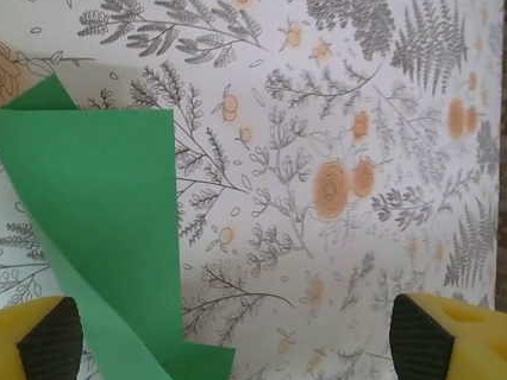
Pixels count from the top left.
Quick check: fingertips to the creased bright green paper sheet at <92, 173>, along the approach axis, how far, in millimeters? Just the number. 83
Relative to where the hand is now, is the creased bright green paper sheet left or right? left
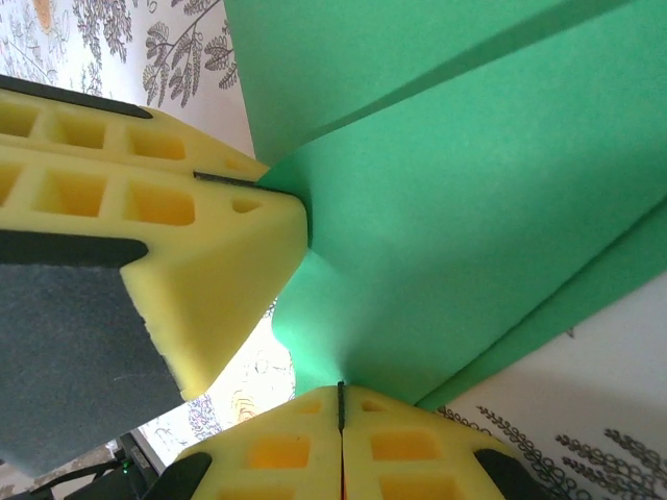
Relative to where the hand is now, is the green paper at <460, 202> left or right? right
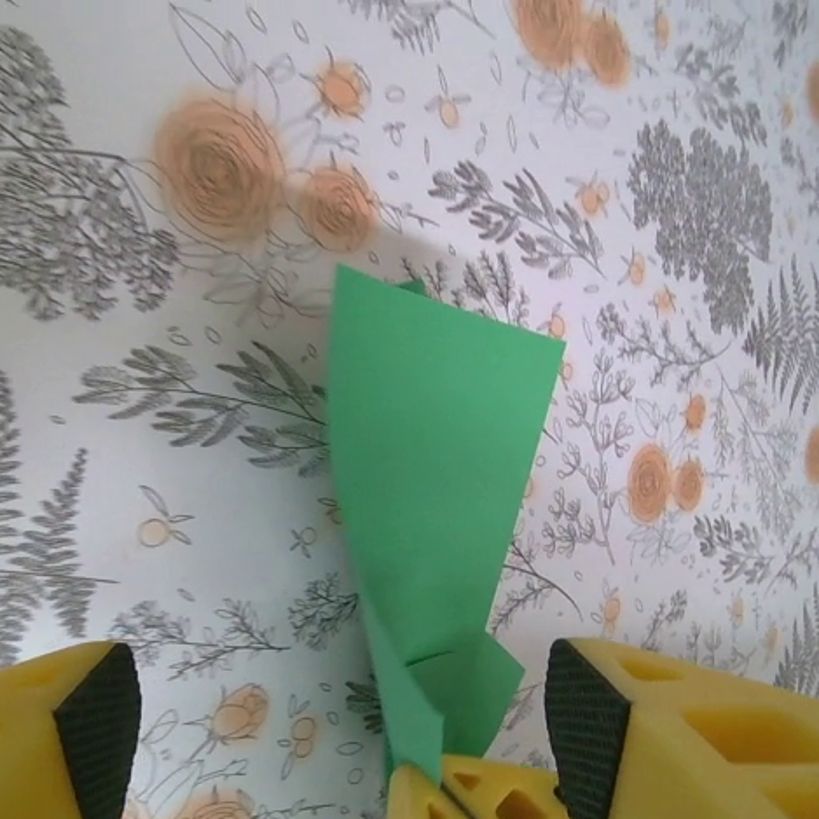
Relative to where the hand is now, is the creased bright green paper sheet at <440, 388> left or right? right
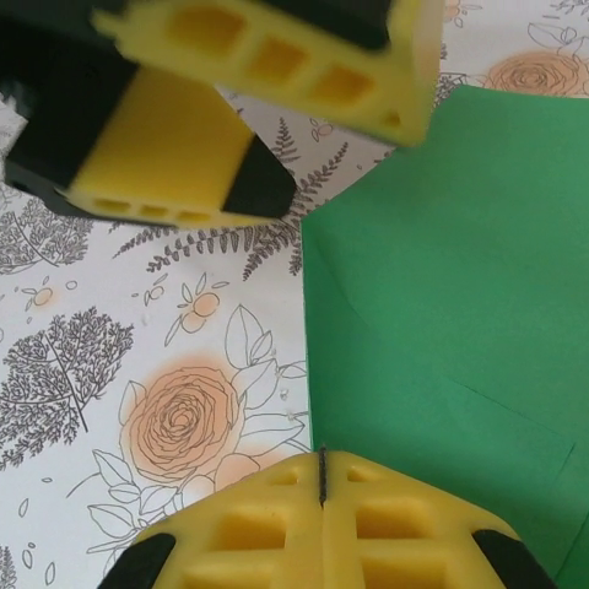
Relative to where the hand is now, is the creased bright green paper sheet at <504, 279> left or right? right
